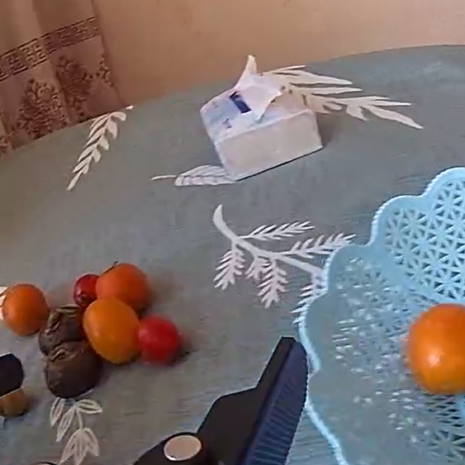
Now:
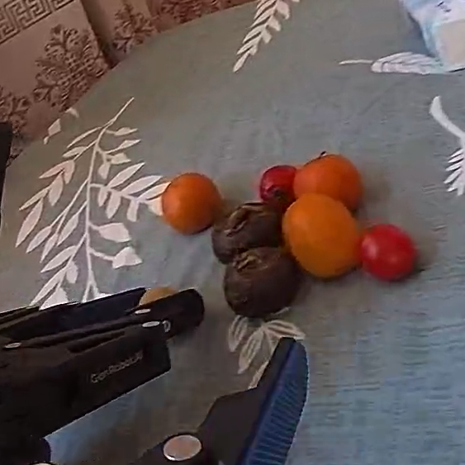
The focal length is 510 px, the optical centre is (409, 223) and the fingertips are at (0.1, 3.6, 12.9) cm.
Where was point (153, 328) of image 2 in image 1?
out of view
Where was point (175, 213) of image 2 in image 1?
[13, 318]
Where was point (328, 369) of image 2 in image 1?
[114, 436]
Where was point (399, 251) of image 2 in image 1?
[168, 339]
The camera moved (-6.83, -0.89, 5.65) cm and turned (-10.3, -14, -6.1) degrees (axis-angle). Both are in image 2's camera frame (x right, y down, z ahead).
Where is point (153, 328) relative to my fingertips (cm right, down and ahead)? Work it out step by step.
Match in image 1: out of view, so can't triangulate
Depth ≈ 16.5 cm
Right of the camera ≈ -9.3 cm
Down from the camera ≈ 3.8 cm
Offset = (right, down, depth) − fingertips = (-9.3, 3.8, 16.5) − (0.1, 3.6, 12.9) = (-9.4, 0.2, 3.6) cm
Between the fingers? no
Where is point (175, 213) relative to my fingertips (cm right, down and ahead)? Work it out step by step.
Match in image 1: (13, 318)
Lens distortion: too large to triangulate
Depth ≈ 28.7 cm
Right of the camera ≈ -14.3 cm
Down from the camera ≈ -0.6 cm
Offset = (right, down, depth) − fingertips = (-14.3, -0.6, 28.7) − (0.1, 3.6, 12.9) = (-14.4, -4.2, 15.8) cm
Between the fingers? no
